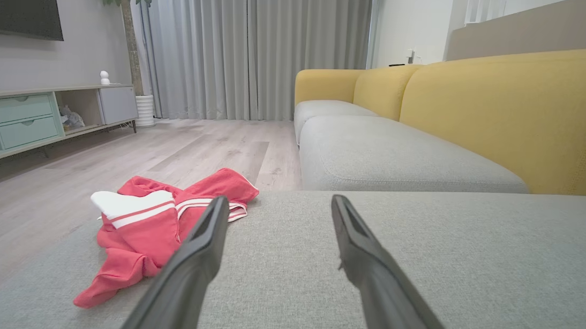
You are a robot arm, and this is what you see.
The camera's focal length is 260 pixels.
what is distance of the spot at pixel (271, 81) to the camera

3.66 metres

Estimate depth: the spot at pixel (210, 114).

3.74 metres

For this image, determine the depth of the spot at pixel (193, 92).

3.65 metres

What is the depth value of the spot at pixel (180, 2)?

3.35 metres

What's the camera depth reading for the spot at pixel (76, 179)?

1.47 metres

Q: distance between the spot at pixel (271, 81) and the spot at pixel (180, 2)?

1.50 metres

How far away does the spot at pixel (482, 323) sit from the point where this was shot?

0.22 metres

